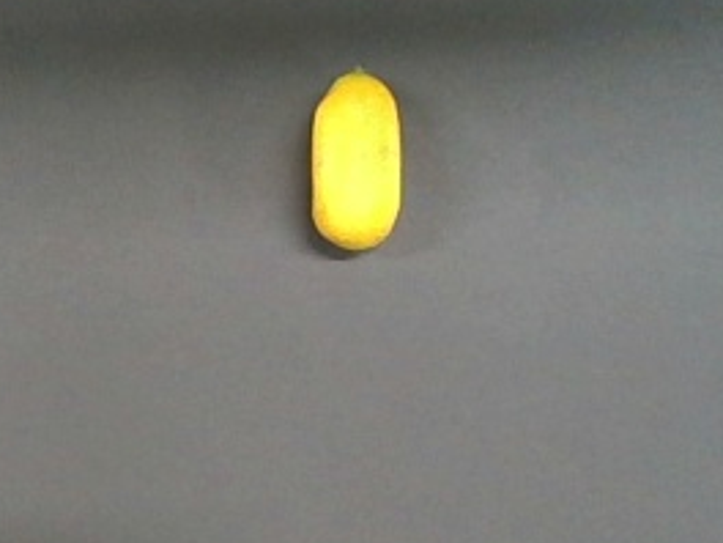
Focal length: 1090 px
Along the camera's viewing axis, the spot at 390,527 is 58.6 centimeters out.
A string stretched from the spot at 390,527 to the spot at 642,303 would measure 17.6 centimeters.
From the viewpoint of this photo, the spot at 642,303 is 59.7 centimeters away.
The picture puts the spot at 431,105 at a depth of 58.2 centimeters.
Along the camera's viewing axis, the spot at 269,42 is 57.0 centimeters out.
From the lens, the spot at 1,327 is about 55.7 centimeters away.
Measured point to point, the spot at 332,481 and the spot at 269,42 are 23.1 centimeters apart.
